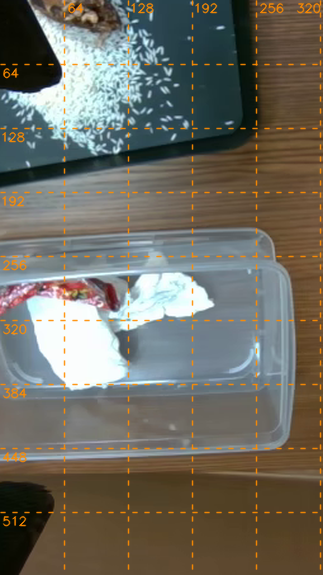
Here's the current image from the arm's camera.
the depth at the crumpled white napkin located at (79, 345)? Roughly 42.1 centimetres from the viewpoint.
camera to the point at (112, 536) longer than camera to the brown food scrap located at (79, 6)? Yep.
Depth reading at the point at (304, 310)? 43.3 centimetres, roughly.
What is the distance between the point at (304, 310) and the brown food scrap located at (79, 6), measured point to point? 34.4 centimetres
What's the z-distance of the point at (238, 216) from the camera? Roughly 39.9 centimetres.
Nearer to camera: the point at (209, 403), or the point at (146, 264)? I'd say the point at (146, 264).
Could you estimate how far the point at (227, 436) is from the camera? I'd say 39.4 centimetres.
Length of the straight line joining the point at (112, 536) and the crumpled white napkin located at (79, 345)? ~24.6 centimetres
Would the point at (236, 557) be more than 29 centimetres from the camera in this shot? Yep.
